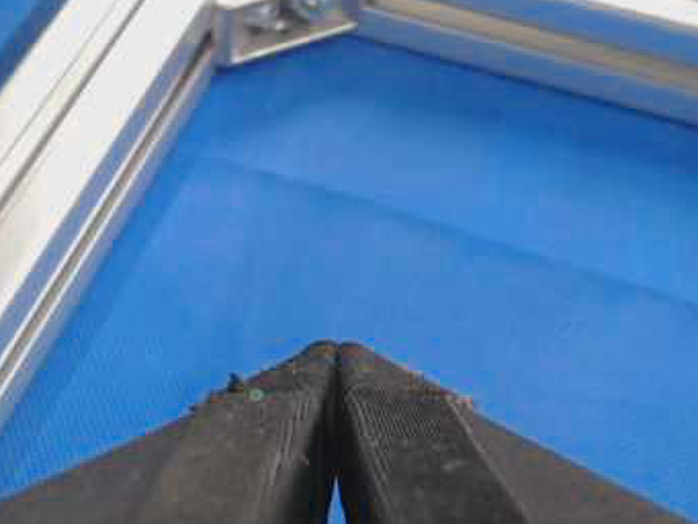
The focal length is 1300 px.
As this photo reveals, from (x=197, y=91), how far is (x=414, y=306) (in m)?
0.08

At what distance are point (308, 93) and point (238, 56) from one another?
20 millimetres

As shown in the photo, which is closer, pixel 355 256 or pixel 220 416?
pixel 220 416

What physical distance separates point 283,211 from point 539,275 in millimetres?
61

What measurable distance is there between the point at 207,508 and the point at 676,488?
0.19 metres

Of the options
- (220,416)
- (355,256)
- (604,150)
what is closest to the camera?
(220,416)

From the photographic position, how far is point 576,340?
0.29 m

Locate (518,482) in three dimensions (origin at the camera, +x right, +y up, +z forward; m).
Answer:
(0.012, -0.016, 0.092)

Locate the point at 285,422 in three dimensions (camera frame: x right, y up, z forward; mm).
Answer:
(-5, -14, 112)

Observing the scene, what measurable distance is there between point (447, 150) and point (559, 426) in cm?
8.4

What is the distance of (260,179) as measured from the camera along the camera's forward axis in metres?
0.31

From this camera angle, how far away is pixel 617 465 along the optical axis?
265 mm

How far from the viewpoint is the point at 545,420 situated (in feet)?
0.89

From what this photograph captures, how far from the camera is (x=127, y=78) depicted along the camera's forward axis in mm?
297

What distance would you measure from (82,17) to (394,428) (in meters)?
0.23

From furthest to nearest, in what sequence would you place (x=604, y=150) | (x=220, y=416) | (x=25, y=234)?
(x=604, y=150)
(x=25, y=234)
(x=220, y=416)

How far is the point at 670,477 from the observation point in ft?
0.86

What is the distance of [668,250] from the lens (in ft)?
1.01

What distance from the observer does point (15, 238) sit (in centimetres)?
26.4

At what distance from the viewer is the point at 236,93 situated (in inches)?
13.07

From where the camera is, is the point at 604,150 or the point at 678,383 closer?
the point at 678,383

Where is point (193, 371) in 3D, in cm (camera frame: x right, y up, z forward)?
(-3.3, -2.3, 27.1)

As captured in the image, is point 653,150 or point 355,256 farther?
point 653,150
